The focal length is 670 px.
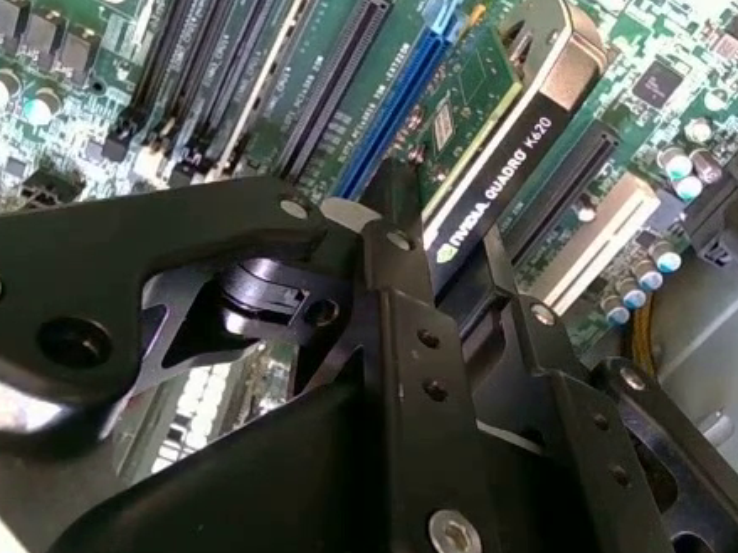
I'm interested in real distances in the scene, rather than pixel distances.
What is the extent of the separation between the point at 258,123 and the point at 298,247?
11.2cm

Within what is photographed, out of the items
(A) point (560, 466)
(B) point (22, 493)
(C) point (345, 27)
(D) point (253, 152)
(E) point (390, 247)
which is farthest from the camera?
(D) point (253, 152)

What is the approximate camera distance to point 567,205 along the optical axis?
212 mm

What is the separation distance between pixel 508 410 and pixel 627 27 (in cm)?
13.4

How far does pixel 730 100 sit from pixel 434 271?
12.6 centimetres

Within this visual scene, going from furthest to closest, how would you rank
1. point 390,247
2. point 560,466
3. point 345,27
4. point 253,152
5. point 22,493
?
point 253,152 > point 345,27 > point 390,247 > point 560,466 > point 22,493

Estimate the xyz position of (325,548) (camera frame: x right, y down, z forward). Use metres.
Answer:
(-0.004, 0.026, 0.066)

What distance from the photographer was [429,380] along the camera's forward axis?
84 millimetres

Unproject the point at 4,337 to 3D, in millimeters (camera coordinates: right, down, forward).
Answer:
(-35, 6, 66)

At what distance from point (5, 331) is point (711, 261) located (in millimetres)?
197

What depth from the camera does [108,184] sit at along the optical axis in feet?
0.733

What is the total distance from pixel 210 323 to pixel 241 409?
12.6 cm

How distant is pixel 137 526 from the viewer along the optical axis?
0.060 meters

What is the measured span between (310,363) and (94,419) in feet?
0.175

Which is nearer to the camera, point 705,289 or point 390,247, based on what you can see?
point 390,247

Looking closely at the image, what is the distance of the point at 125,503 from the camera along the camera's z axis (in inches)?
2.47

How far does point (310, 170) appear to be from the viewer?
21.5 centimetres

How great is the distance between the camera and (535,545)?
76 mm

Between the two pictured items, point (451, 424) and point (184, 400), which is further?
point (184, 400)

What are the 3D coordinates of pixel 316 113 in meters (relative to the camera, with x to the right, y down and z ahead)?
(-0.016, -0.050, 0.204)

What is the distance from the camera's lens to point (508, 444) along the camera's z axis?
9.1cm

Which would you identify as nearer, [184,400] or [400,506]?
[400,506]

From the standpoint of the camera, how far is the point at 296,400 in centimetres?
8.4
